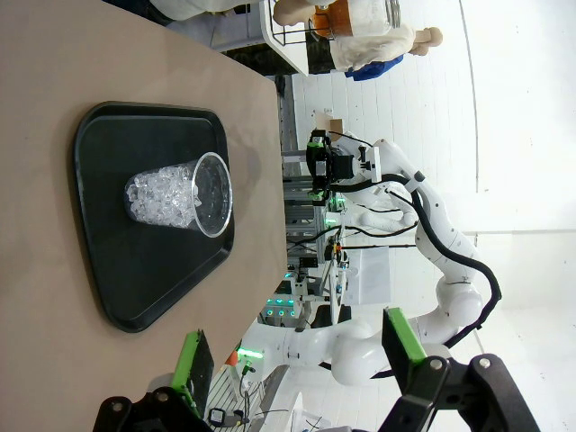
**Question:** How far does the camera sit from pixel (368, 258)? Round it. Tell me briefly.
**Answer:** In camera coordinates, pixel (368, 258) has a depth of 271 centimetres.

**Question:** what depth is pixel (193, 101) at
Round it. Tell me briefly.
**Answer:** The camera sees pixel (193, 101) at a depth of 47 centimetres.

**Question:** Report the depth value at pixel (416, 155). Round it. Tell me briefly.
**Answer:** The z-distance from the camera to pixel (416, 155) is 343 centimetres.

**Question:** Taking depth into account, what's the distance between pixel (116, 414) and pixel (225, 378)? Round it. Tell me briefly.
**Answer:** A string stretched from pixel (116, 414) to pixel (225, 378) would measure 87 centimetres.

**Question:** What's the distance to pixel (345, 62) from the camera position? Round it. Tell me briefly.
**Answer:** The estimated depth of pixel (345, 62) from the camera is 201 centimetres.

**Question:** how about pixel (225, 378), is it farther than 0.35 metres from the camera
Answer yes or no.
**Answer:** Yes

